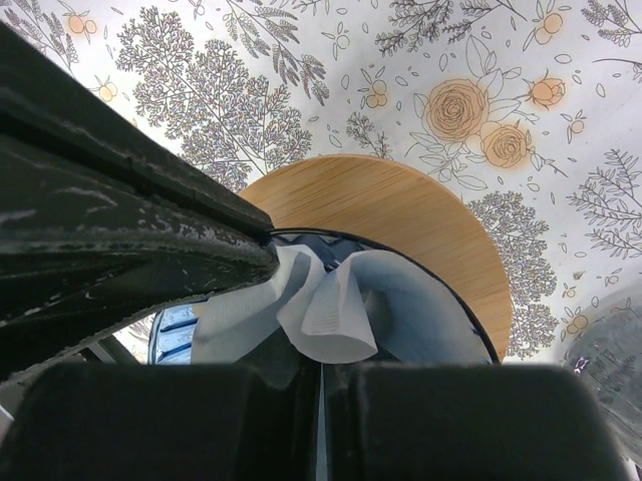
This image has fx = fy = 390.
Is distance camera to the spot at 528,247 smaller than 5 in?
no
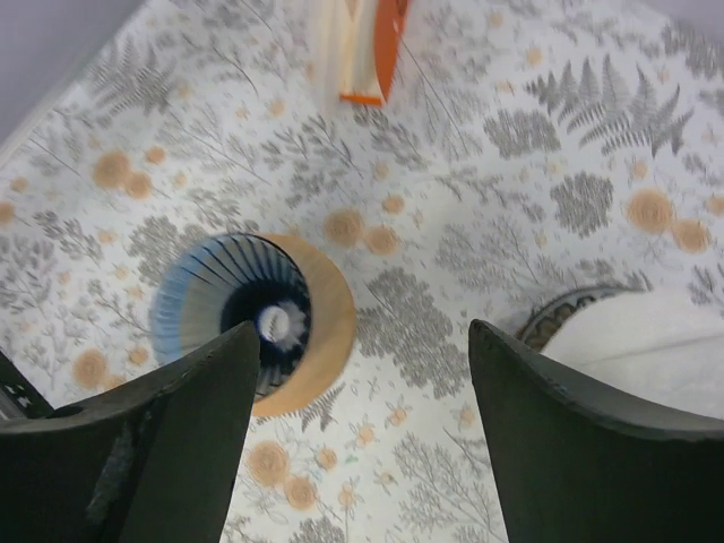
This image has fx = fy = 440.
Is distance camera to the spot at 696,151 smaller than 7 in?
no
